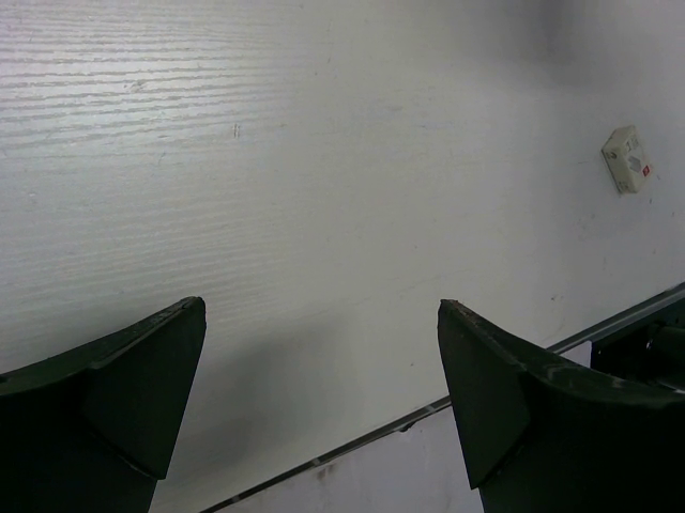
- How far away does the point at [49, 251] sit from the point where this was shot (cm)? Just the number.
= 18.4
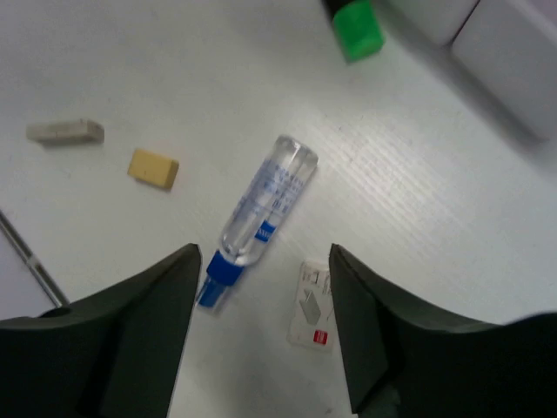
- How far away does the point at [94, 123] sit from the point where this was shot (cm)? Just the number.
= 26.4
